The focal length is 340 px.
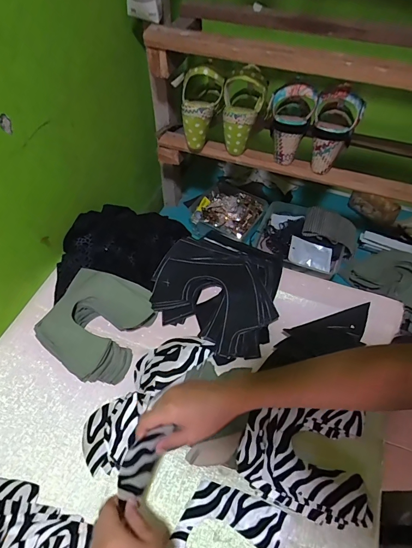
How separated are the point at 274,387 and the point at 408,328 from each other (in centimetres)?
50.1

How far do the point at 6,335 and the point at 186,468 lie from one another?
0.359m

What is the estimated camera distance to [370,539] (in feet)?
1.387

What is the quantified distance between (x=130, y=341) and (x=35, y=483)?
0.740 ft

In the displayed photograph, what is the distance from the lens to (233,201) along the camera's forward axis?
2.874 feet

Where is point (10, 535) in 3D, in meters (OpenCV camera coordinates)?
(-0.232, 0.310, 0.407)

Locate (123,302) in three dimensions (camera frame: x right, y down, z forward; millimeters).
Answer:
(-140, 47, 580)

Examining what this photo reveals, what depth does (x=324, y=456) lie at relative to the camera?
477 mm

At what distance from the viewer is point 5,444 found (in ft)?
1.564

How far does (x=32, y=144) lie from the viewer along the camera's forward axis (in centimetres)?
52.0

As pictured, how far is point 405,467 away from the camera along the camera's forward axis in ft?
3.901

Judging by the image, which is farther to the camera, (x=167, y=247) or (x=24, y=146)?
(x=167, y=247)

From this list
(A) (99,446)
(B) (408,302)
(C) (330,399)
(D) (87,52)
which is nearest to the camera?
(C) (330,399)

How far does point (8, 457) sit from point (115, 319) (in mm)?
237

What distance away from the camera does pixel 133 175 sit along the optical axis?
0.869 meters

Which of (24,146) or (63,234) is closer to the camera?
(24,146)

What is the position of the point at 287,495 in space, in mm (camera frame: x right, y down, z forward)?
(104, 285, 440)

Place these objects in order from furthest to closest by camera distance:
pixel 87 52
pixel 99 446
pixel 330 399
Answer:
pixel 87 52
pixel 99 446
pixel 330 399

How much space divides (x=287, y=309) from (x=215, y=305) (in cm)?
12.7

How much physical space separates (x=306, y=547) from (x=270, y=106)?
69.6 centimetres

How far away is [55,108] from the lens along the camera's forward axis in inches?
21.12

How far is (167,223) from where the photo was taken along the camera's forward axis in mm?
668

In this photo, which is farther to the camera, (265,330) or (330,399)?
(265,330)
